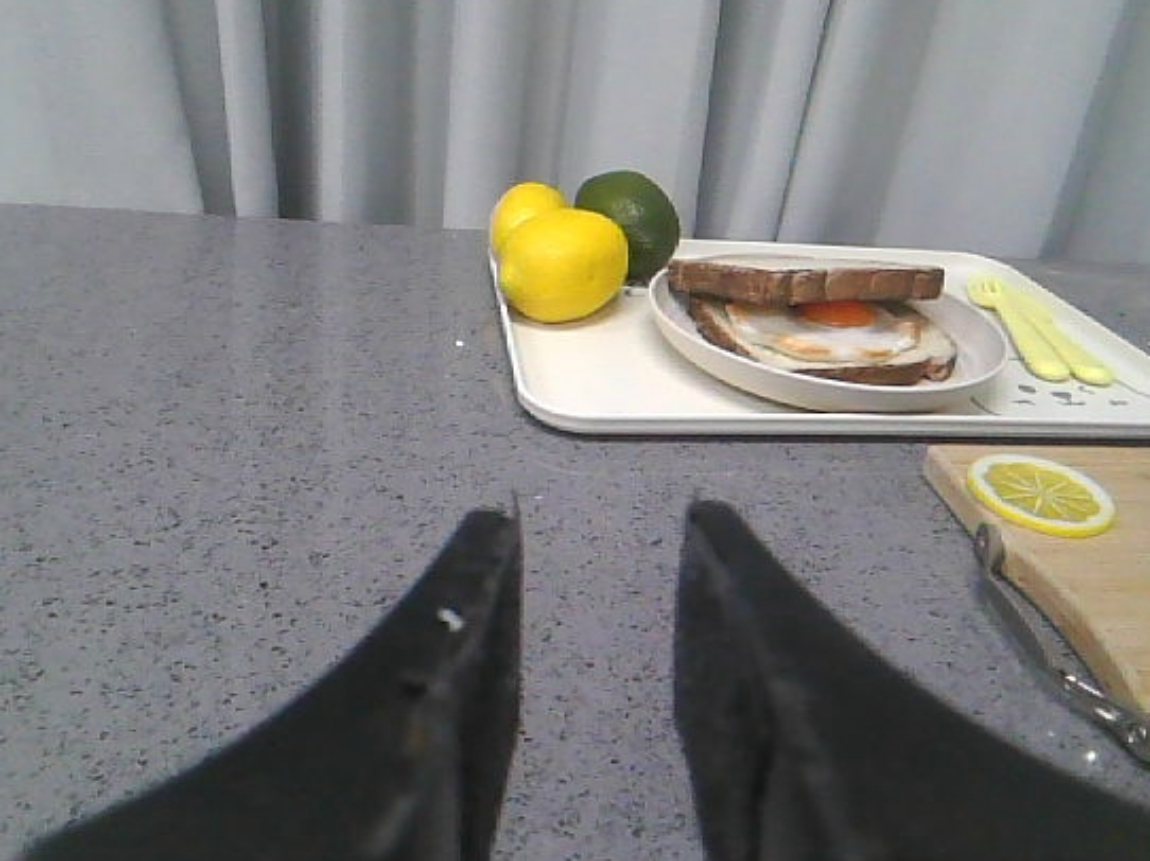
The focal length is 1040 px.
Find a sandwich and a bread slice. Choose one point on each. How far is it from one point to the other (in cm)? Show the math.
Sandwich: at (803, 314), depth ≈ 56.6 cm
Bread slice: at (771, 280), depth ≈ 53.8 cm
Gap in the image plane ≈ 2.8 cm
Depth gap = 56.6 - 53.8 = 2.8 cm
Distance = sqrt(gap in the image plane^2 + depth gap^2) = sqrt(2.8^2 + 2.8^2) = 4.0 cm
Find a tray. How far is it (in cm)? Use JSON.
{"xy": [597, 376], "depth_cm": 54.1}
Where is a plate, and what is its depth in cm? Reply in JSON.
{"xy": [983, 350], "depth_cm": 58.0}
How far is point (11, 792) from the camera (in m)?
0.28
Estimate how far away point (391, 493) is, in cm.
42.8
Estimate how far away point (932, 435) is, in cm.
51.8
